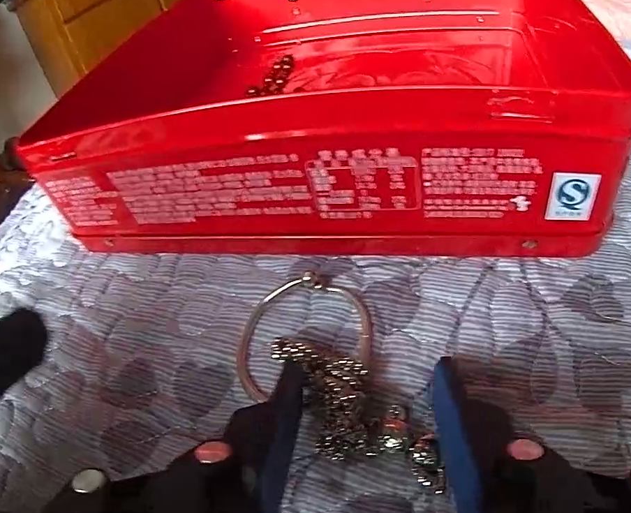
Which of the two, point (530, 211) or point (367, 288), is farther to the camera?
point (367, 288)

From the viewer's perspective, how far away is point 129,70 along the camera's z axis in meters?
0.226

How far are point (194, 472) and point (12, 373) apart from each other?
0.069 m

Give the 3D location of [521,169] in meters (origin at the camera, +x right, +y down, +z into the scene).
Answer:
(0.060, -0.026, 0.113)

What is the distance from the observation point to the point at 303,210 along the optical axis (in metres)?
0.146

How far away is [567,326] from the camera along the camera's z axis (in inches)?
4.73

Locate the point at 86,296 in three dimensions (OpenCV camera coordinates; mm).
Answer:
(-108, 18, 181)

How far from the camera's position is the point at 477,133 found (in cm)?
10.8

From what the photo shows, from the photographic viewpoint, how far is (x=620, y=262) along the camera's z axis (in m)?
0.129

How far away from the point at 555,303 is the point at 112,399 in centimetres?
16.2

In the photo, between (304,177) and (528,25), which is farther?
(528,25)

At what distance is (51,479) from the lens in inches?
4.87

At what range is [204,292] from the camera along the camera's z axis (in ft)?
0.544

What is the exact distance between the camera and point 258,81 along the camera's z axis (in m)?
0.290

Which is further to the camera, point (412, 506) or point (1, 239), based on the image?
point (1, 239)

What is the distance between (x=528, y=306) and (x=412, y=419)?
54 mm

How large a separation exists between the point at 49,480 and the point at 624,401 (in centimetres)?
20.1

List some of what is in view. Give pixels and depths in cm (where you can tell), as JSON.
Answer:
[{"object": "open red tin", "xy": [333, 197], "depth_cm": 13.8}, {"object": "silver bead chain", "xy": [347, 379]}, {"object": "silver ring bangle", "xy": [308, 283]}]
